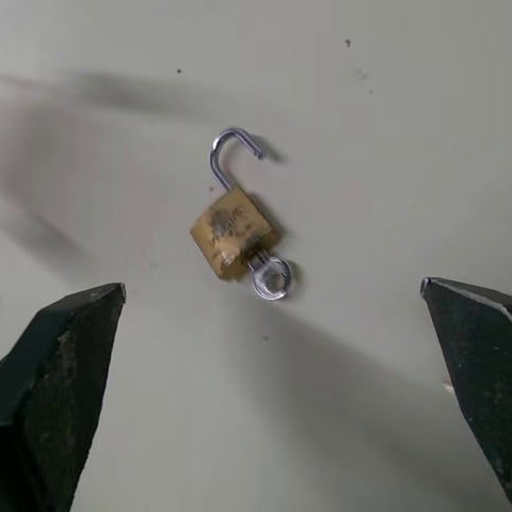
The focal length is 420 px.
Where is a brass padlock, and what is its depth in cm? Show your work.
Position in the image: (235, 237)
Opposite edges: (191, 228), (260, 212)
Span in the image = sqrt((260 - 191)^2 + (228 - 212)^2) = 71 px
Actual span ≈ 2.3 cm
Distance = focal length * actual span / span in the image = 420 * 2.3 / 71 = 13.6 cm
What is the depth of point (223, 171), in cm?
15.0
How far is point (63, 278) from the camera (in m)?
0.185
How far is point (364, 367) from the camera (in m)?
0.110
